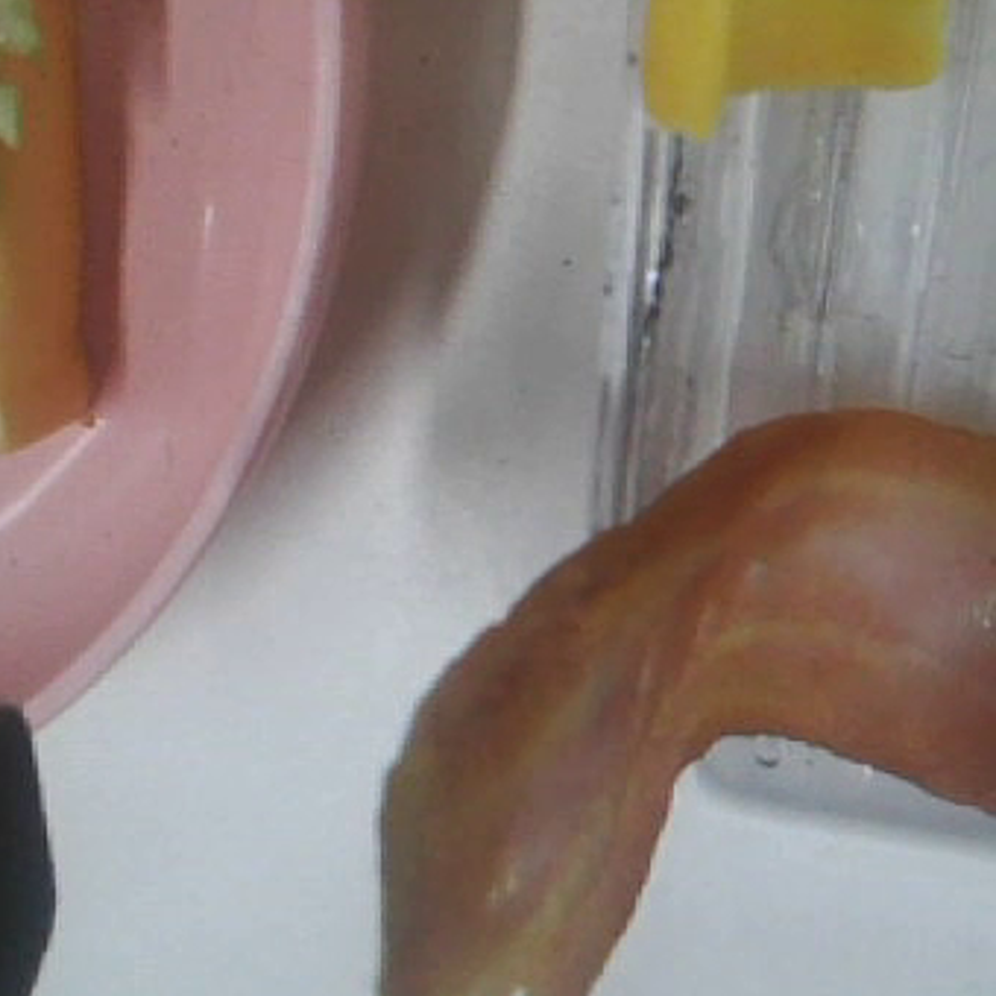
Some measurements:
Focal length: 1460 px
(1) Which edge of the photo, right or left, is the bacon strip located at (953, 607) nearer to?
Solution: right
(2) Where would you grab the bacon strip, its right or left side, to pull it out toward the nearest side edge of the image?
Solution: right
